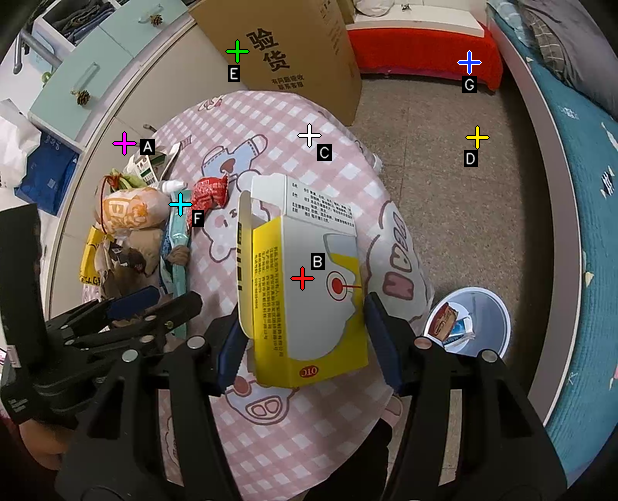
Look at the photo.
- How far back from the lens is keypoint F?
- 22.5 centimeters
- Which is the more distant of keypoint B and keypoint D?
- Keypoint D
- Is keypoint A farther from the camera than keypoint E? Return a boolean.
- False
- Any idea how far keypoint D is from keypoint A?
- 138.8 centimeters
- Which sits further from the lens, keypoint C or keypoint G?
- Keypoint G
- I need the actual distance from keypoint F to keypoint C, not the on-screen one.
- 15.0 centimeters
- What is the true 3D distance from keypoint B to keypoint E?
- 104.3 centimeters
